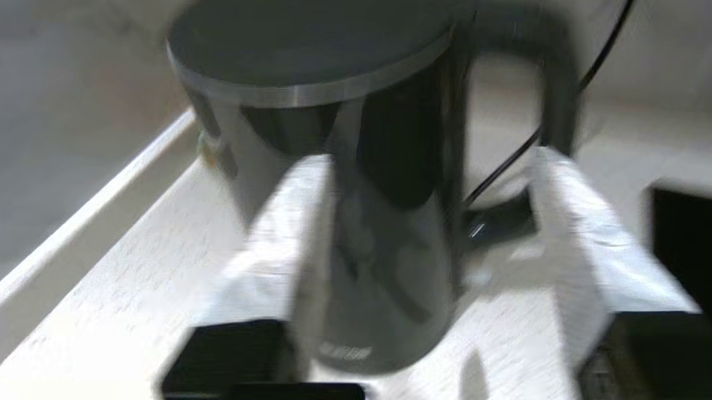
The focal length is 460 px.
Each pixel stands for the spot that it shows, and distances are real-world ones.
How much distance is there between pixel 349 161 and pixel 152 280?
0.966 ft

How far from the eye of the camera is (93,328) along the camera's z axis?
0.38m

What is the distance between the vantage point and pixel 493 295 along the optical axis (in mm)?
355

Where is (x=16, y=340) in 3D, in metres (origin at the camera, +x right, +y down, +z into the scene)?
(-0.264, 0.109, 0.377)

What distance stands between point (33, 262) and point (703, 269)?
0.53 meters

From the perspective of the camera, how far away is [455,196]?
238 millimetres

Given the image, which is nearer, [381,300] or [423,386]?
[381,300]

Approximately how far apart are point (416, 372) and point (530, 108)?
0.30 metres

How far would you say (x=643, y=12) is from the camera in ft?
1.23

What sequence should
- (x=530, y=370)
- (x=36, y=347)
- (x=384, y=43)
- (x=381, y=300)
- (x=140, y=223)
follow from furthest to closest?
(x=140, y=223) > (x=36, y=347) > (x=530, y=370) > (x=381, y=300) > (x=384, y=43)

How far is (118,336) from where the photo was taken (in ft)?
1.23

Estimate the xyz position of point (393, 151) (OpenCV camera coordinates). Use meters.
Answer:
(0.016, -0.020, 0.186)

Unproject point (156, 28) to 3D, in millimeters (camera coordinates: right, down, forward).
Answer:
(-189, -164, 445)

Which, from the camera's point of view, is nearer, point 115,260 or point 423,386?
point 423,386

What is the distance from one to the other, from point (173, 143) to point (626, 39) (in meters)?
0.45

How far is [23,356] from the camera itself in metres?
0.37

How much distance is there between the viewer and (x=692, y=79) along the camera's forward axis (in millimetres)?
396

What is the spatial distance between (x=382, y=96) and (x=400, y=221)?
72mm

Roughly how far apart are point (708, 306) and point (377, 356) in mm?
250

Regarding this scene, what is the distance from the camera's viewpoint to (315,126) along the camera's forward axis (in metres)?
0.17

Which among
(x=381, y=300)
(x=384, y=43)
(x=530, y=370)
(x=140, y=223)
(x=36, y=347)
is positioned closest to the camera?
(x=384, y=43)

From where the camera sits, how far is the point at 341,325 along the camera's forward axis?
275 millimetres

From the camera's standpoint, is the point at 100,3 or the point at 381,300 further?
the point at 100,3
